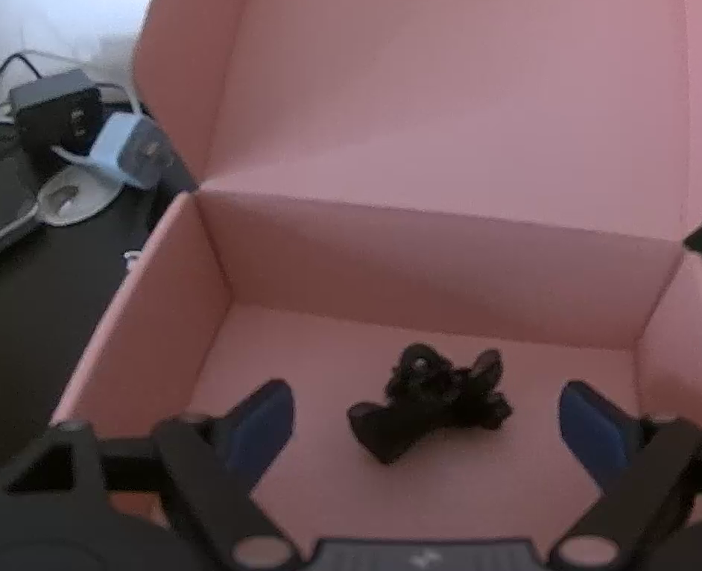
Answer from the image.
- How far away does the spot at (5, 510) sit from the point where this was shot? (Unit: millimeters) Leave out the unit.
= 59
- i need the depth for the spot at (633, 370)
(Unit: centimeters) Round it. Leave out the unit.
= 19
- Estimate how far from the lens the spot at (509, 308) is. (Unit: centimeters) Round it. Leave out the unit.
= 19
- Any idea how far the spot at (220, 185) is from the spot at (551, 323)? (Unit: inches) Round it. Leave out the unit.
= 5
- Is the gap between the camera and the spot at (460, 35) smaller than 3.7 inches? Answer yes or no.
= No
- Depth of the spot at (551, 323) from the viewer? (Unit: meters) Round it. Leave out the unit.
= 0.19
